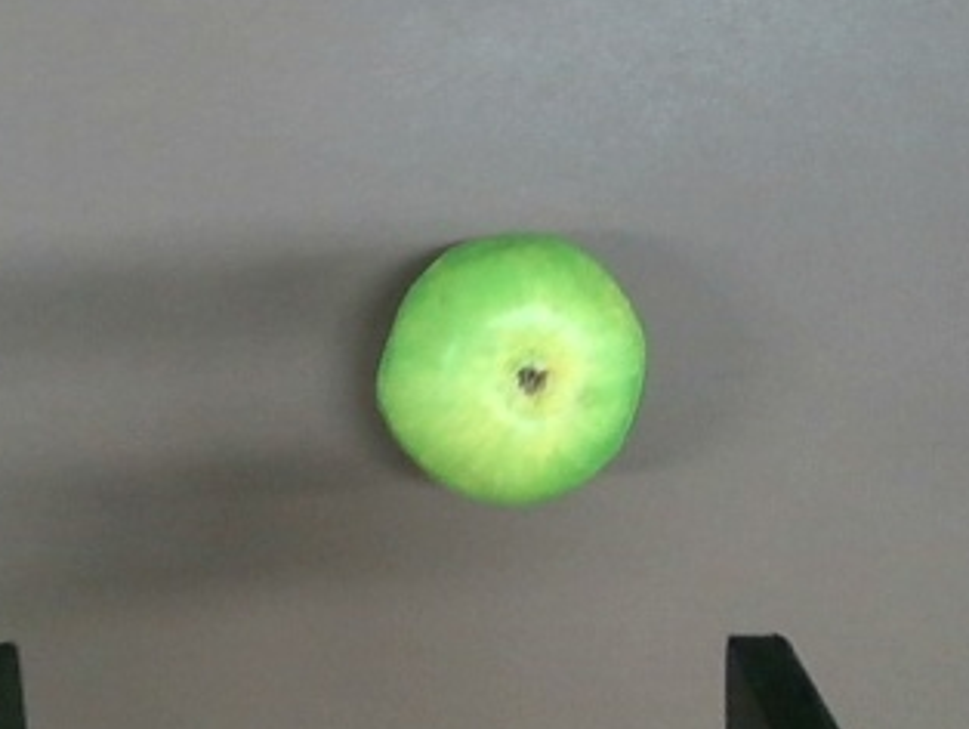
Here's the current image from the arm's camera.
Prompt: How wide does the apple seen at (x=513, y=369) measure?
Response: 0.074 m

